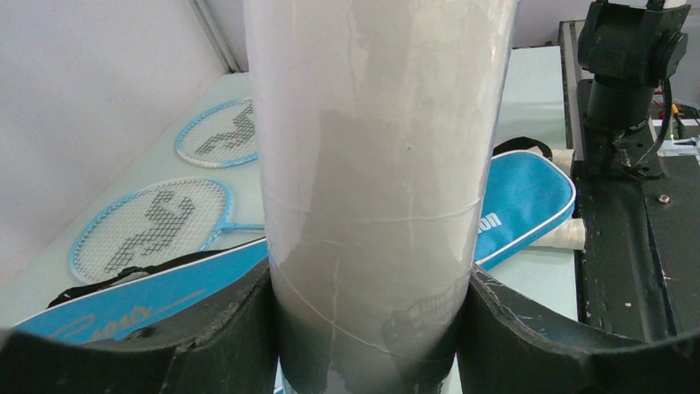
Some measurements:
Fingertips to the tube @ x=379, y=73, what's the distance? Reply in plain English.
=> Straight-line range from the fingertips to the tube @ x=379, y=73: 9.4 cm.
